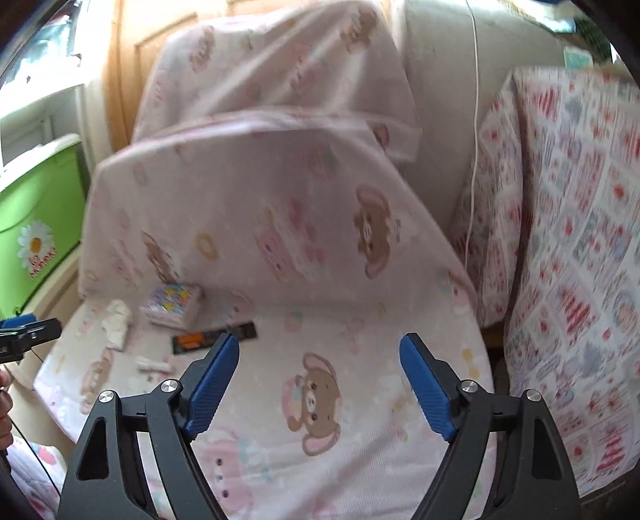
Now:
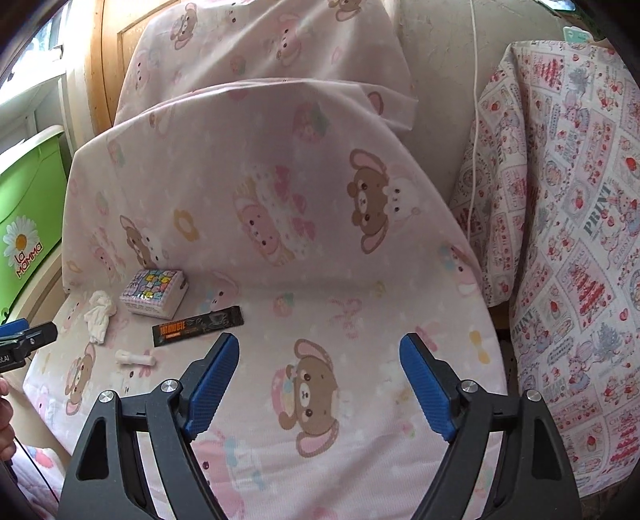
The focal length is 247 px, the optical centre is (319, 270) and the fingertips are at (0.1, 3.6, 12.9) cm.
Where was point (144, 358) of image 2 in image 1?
[162, 365]
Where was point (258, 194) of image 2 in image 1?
[274, 223]
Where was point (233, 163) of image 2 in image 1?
[252, 195]
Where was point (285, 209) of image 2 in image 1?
[298, 238]
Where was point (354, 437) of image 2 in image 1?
[353, 439]
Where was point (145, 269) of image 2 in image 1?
[164, 282]
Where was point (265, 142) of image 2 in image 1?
[282, 179]
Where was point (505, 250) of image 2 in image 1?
[500, 273]
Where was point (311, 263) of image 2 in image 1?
[319, 285]
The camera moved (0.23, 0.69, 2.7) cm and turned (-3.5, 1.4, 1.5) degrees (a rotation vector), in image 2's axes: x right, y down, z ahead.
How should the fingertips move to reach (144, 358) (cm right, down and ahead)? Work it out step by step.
In image 1: (162, 365)
Lens distortion: too large to triangulate
Estimated depth: about 18.1 cm
Right of the camera: about -16.8 cm
Down from the camera: about 8.5 cm
Offset = (right, down, depth) - fingertips = (-16.8, 8.5, 18.1) - (0.1, 3.6, 12.9) = (-16.9, 4.9, 5.2) cm
Is that point where the fingertips would close? no
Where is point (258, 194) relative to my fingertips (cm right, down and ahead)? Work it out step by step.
In image 1: (274, 223)
Lens distortion: too large to triangulate
Estimated depth: about 18.3 cm
Right of the camera: about -4.8 cm
Down from the camera: about -5.9 cm
Offset = (right, down, depth) - fingertips = (-4.8, -5.9, 18.3) - (0.1, 3.6, 12.9) = (-4.9, -9.5, 5.4) cm
Is that point where the fingertips would close? no
